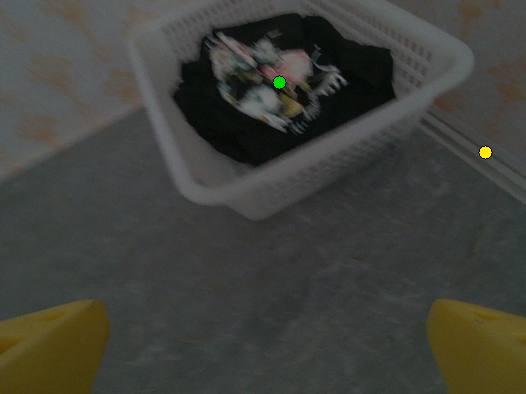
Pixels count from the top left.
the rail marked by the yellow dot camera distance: 0.325 meters.
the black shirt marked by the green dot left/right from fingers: Right 0.014 meters.
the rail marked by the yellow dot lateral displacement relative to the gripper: Right 0.223 meters.
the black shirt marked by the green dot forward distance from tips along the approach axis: 0.293 meters.
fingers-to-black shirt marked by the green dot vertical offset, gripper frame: Up 0.030 meters.
